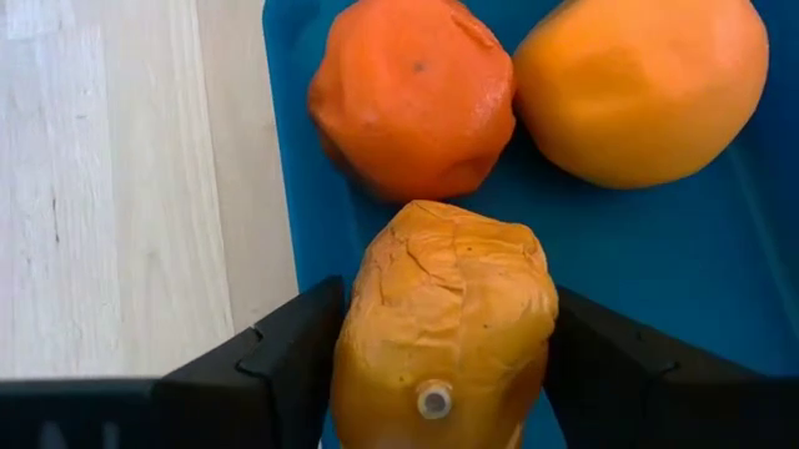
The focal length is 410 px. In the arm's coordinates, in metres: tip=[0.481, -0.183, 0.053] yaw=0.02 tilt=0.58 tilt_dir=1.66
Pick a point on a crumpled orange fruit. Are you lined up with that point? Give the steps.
Crumpled orange fruit: at (412, 92)
Spot straight below the gripper: (436, 290)
Offset right in the picture ≈ -0.007 m
Offset up in the picture ≈ 0.052 m
Picture right, in the arm's axes = (cos(yaw), sin(yaw)) = (cos(0.02), sin(0.02)) = (1.000, 0.020)
Picture up, in the arm's axes = (-sin(yaw), cos(yaw)) = (-0.020, 1.000)
Move = offset right * picture right + offset up * picture up = -0.007 * (1.000, 0.020) + 0.052 * (-0.020, 1.000) = (-0.008, 0.052) m
New position = tip + move = (0.481, -0.183) + (-0.008, 0.052) = (0.473, -0.131) m
Distance to move = sqrt((-0.008)^2 + 0.052^2) = 0.053 m
Lined up (within 0.02 m)? 0.053 >= 0.02, so no
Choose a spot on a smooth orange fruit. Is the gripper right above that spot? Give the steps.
Smooth orange fruit: at (643, 81)
Spot straight below the gripper: (436, 290)
Offset right in the picture ≈ 0.058 m
Offset up in the picture ≈ 0.057 m
Picture right, in the arm's axes = (cos(yaw), sin(yaw)) = (cos(0.02), sin(0.02)) = (1.000, 0.020)
Picture up, in the arm's axes = (-sin(yaw), cos(yaw)) = (-0.020, 1.000)
Move = offset right * picture right + offset up * picture up = 0.058 * (1.000, 0.020) + 0.057 * (-0.020, 1.000) = (0.057, 0.058) m
New position = tip + move = (0.481, -0.183) + (0.057, 0.058) = (0.538, -0.125) m
Distance to move = sqrt(0.057^2 + 0.058^2) = 0.081 m
Lined up (within 0.02 m)? 0.081 >= 0.02, so no
